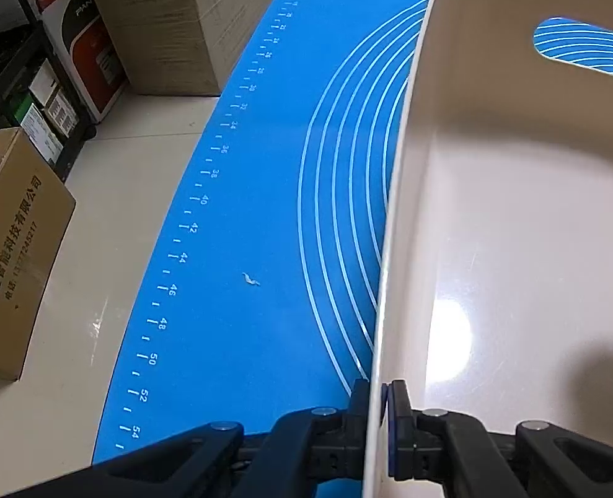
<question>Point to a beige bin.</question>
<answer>(x=536, y=260)</answer>
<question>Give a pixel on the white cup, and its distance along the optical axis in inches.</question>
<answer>I don't see a white cup.</answer>
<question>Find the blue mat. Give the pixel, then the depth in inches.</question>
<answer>(x=269, y=198), 10.6 inches</answer>
